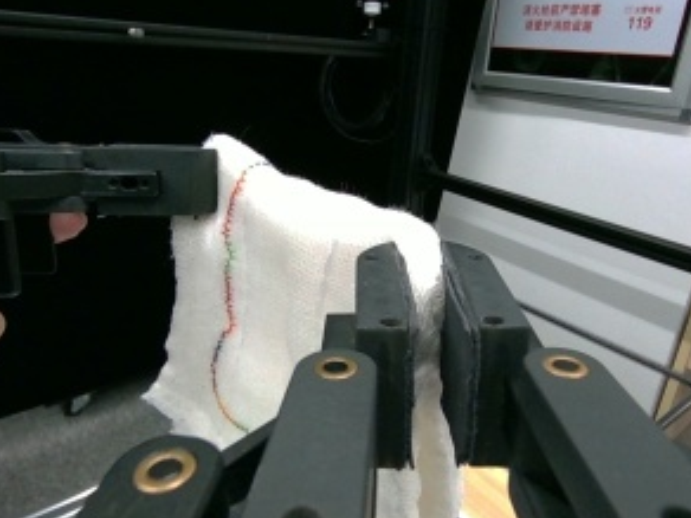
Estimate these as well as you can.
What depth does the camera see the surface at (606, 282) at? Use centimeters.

135.0 cm, roughly.

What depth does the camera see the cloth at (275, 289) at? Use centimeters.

17.2 cm, roughly.

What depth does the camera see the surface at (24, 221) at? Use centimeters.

18.7 cm, roughly.

